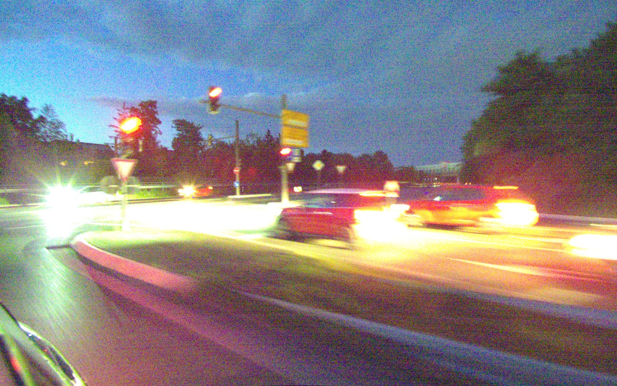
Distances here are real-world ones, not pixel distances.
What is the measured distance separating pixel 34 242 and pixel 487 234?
1304 cm

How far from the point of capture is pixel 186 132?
50307 mm

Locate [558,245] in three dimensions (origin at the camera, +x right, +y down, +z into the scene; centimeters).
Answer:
(620, 126, 780)

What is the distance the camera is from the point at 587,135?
19060 millimetres

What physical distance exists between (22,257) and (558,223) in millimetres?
16891

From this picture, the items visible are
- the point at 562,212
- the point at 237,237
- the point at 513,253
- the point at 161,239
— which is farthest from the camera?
the point at 562,212

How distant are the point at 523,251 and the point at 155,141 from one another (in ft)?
233

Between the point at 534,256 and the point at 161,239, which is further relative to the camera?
the point at 161,239

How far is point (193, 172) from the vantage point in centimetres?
5219

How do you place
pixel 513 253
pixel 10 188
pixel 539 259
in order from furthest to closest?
pixel 10 188, pixel 513 253, pixel 539 259

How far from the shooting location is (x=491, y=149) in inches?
912

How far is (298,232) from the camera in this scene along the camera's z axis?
879 cm

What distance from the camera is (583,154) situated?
18.8m

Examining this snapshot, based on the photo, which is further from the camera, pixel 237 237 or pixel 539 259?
pixel 237 237

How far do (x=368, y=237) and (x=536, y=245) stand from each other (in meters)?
4.16

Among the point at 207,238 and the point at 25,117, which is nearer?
the point at 207,238

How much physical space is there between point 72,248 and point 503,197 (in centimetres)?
1167

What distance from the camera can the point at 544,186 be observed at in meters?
20.2

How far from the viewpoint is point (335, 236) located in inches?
314

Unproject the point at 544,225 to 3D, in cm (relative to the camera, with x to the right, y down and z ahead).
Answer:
(839, 115, 1117)

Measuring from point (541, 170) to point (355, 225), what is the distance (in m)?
19.2

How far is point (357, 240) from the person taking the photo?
7.61 m

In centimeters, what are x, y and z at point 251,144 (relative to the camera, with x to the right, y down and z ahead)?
(-1016, -895, 6249)
